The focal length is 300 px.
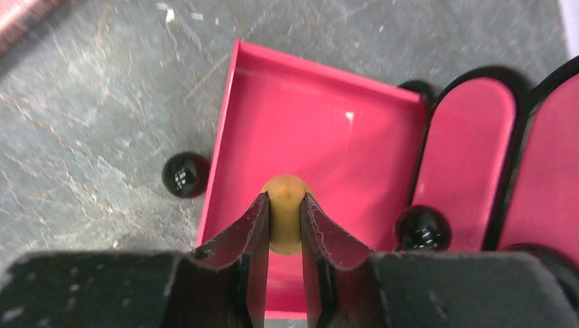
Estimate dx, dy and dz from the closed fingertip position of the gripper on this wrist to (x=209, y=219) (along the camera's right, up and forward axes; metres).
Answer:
(-0.054, -0.022, 0.060)

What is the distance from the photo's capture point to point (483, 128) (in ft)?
0.50

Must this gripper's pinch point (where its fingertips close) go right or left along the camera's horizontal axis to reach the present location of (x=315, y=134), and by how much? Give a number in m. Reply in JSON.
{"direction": "right", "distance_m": 0.023}

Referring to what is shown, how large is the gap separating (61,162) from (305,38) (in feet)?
0.61

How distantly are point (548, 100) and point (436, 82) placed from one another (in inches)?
5.84

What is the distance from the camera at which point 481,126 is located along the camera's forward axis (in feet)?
0.51

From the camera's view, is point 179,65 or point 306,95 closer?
point 179,65

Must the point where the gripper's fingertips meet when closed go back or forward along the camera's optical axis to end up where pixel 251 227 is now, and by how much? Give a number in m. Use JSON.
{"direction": "back", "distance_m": 0.053}

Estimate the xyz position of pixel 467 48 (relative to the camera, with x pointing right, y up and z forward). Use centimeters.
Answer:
(16.9, 11.0, 27.7)

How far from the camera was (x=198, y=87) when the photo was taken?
20.5cm

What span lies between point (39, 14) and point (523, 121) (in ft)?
0.85

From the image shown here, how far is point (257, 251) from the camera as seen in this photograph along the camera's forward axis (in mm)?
81

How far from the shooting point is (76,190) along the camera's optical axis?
0.19 meters

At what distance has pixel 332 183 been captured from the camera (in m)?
0.24

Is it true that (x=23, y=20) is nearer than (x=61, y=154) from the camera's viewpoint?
Yes

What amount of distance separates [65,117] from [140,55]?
0.06 meters

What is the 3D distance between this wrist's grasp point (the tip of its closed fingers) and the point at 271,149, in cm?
7.9

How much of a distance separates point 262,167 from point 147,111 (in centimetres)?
8.8

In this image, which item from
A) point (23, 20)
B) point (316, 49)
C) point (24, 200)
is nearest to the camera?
point (23, 20)

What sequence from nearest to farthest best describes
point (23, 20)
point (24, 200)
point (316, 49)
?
1. point (23, 20)
2. point (24, 200)
3. point (316, 49)

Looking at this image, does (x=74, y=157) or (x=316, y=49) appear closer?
(x=74, y=157)

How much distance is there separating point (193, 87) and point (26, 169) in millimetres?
113

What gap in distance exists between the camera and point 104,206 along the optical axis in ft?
0.64

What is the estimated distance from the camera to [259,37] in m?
0.21

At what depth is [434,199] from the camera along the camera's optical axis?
0.17m

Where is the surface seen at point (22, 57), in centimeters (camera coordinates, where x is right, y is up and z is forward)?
(-15.6, 6.3, 17.2)

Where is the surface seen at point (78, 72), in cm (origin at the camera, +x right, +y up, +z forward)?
(-13.0, 5.8, 18.2)
